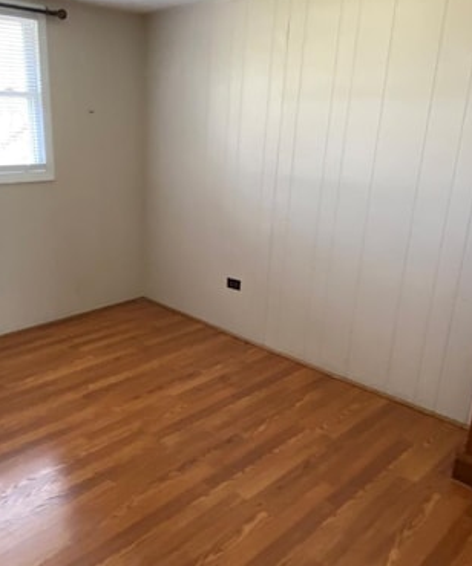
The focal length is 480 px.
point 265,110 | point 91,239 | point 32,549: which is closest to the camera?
point 32,549

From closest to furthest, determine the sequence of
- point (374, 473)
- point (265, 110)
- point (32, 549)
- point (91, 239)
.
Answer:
point (32, 549)
point (374, 473)
point (265, 110)
point (91, 239)

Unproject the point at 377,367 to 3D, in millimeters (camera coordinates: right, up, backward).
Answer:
(766, -449, -2962)

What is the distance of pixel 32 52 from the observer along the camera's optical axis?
2.87 meters

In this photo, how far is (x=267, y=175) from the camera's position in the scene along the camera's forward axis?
3098mm

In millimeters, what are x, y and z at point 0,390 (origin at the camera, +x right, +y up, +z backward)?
(-1341, -595, -2656)

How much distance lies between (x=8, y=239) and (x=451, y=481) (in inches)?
111

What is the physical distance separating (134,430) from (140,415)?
0.43ft

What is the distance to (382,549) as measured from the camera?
1970mm

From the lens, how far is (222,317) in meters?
3.63

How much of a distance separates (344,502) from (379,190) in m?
1.53

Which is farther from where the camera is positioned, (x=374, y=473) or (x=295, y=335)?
(x=295, y=335)

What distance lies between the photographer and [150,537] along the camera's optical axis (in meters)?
1.87

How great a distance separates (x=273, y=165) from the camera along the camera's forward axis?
120 inches

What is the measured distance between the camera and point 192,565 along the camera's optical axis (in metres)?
1.79

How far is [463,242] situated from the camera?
2538 millimetres

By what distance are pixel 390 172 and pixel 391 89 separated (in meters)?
0.43

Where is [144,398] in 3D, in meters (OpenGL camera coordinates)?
(-0.53, -0.62, -2.72)

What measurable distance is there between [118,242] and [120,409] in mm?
1623

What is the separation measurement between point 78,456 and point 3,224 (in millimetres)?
1668

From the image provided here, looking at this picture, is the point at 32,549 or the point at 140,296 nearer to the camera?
the point at 32,549

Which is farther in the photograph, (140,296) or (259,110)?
(140,296)

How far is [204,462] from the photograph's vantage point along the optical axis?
229 centimetres
